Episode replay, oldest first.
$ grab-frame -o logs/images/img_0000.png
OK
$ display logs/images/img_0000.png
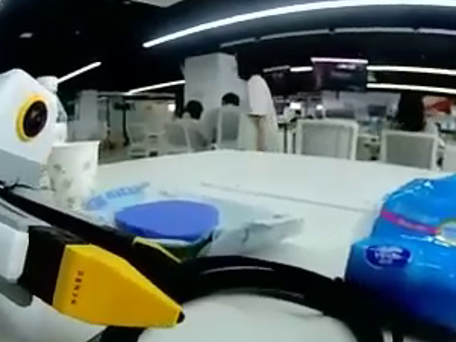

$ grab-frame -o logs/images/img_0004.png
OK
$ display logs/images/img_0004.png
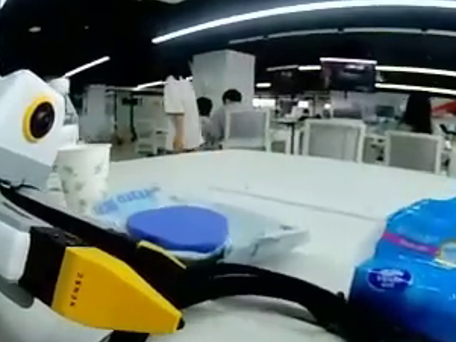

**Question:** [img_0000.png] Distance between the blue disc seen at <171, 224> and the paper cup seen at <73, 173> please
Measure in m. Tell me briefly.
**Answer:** Best guess: 0.157m.

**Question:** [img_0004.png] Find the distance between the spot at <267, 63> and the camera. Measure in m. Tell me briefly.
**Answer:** I'd say 5.895m.

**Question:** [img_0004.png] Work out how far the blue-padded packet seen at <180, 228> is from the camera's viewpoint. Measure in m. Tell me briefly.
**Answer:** I'd say 0.285m.

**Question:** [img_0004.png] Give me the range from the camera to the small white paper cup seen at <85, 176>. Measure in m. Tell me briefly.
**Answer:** Depth: 0.352m.

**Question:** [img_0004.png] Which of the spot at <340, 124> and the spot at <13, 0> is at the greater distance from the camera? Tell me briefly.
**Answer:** The spot at <13, 0> lies farther out.

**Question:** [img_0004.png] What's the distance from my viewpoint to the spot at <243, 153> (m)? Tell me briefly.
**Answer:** The depth is 1.062m.

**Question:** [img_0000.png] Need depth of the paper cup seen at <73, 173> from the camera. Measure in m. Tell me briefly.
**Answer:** Its depth is about 0.340m.

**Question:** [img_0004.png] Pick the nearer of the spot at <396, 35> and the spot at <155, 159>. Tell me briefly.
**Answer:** Looks like the spot at <155, 159>.

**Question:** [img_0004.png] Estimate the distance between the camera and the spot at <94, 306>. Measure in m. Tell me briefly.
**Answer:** The depth is 0.100m.

